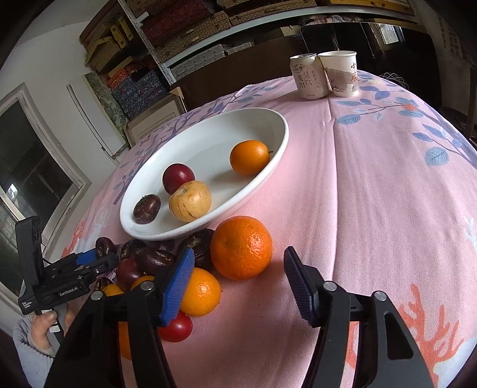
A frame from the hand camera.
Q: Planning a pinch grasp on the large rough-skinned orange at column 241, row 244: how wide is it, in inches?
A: 1.7 in
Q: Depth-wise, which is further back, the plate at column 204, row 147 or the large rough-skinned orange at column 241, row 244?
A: The plate
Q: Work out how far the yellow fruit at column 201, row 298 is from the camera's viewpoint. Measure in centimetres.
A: 10.8 cm
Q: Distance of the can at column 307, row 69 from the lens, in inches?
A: 9.7 in
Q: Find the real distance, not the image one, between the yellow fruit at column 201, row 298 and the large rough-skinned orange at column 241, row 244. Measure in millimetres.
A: 45 mm
